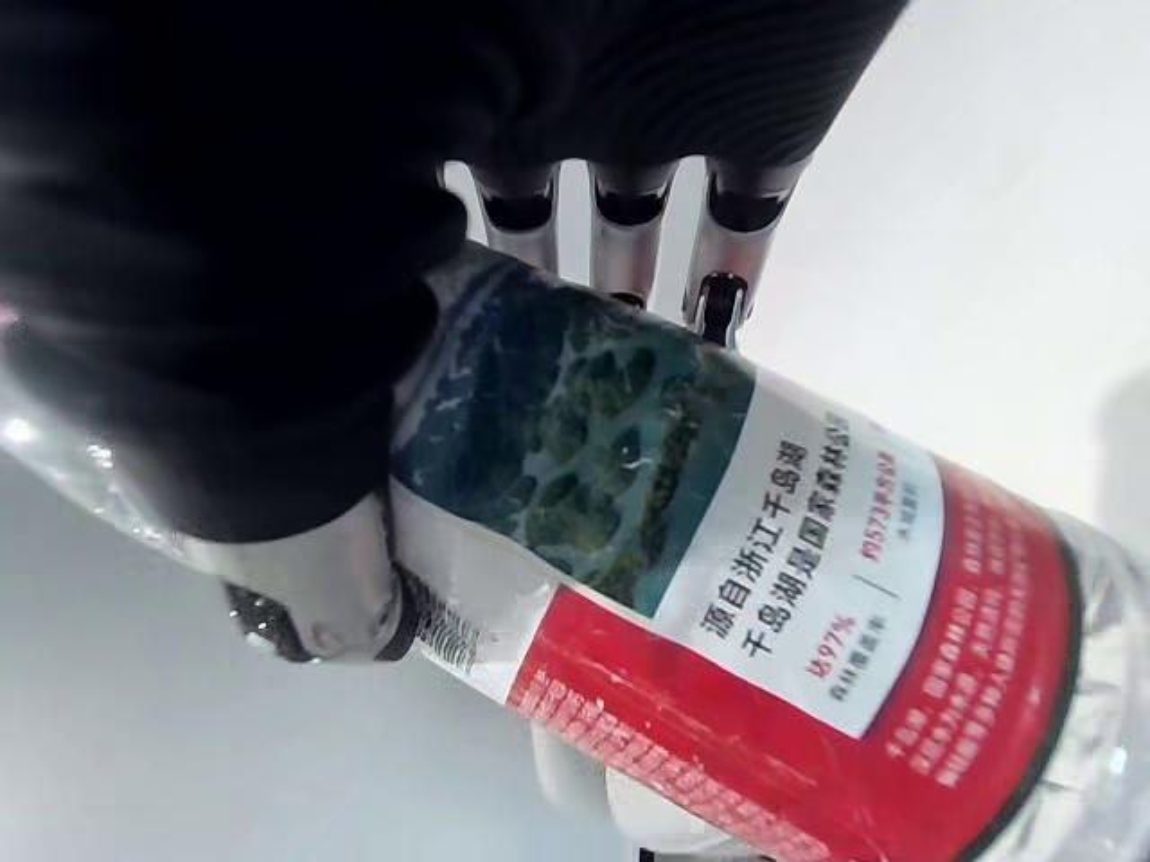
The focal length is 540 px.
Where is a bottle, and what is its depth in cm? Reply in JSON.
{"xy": [840, 647], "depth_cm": 6.9}
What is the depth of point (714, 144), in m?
0.064
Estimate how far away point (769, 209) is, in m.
0.102
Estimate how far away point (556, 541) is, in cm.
7.3
